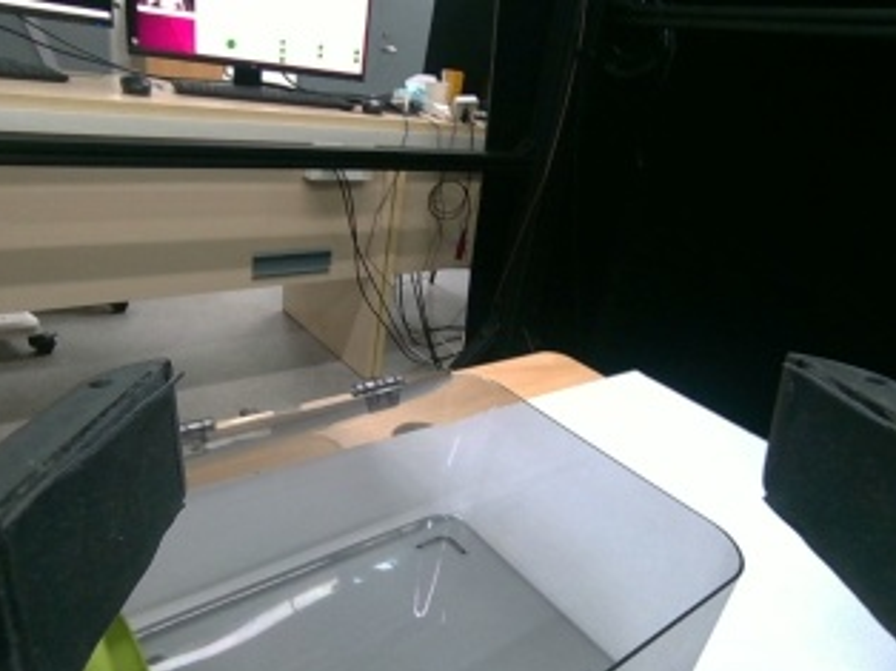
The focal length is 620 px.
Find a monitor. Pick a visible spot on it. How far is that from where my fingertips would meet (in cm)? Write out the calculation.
Where the fingertips would meet: pixel (466, 377), depth ≈ 11.2 cm
Monitor: pixel (289, 35), depth ≈ 159.2 cm
Ahead = object depth − fingertip depth = 159.2 − 11.2 = 148.0 cm
Right of the fingertips ≈ -31.6 cm
Down from the fingertips ≈ -79.7 cm
Straight-line distance = √(ahead² + right² + down²) = √(148.0² + (-31.6)² + (-79.7)²) = 171.0 cm
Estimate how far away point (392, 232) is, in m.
1.632
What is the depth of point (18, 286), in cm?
122.7
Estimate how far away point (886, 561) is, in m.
0.074
